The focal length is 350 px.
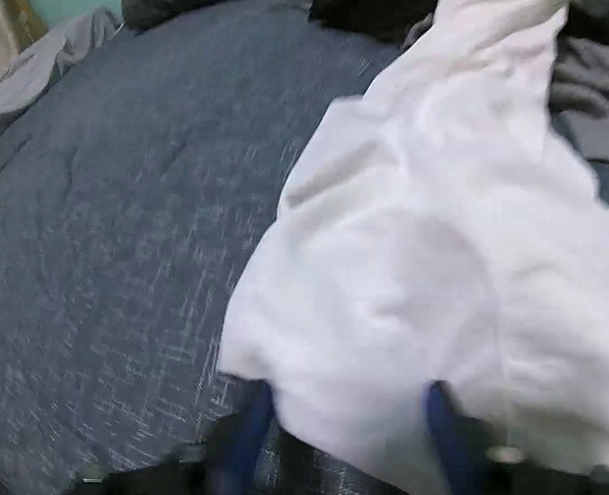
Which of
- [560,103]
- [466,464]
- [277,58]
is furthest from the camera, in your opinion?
[277,58]

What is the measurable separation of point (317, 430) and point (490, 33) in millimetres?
270

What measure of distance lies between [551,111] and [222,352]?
11.39 inches

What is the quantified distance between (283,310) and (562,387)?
11.2cm

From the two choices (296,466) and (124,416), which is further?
(124,416)

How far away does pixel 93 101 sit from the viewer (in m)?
0.457

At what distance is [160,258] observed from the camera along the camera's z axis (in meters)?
0.192

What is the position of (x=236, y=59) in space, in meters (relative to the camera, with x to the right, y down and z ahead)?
(-0.086, -0.227, 0.363)

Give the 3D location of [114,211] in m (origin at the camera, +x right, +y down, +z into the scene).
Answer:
(-0.146, -0.032, 0.234)

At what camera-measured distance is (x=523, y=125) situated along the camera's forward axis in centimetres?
15.6

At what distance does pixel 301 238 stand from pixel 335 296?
3.3 cm

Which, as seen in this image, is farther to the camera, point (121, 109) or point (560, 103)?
point (121, 109)

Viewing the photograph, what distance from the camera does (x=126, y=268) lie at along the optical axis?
19.5cm

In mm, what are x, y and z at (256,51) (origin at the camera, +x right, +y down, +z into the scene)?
(-64, -238, 365)

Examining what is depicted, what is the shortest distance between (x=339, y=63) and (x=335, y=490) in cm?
33.7

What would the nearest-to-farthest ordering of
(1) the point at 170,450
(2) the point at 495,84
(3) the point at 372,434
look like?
(3) the point at 372,434 → (1) the point at 170,450 → (2) the point at 495,84

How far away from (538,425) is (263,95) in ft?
0.990

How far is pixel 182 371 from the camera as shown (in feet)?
0.487

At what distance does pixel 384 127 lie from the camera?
0.554 ft

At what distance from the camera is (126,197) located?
24.0cm

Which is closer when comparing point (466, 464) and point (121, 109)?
point (466, 464)

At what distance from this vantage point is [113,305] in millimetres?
182

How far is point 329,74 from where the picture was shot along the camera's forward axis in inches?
11.37
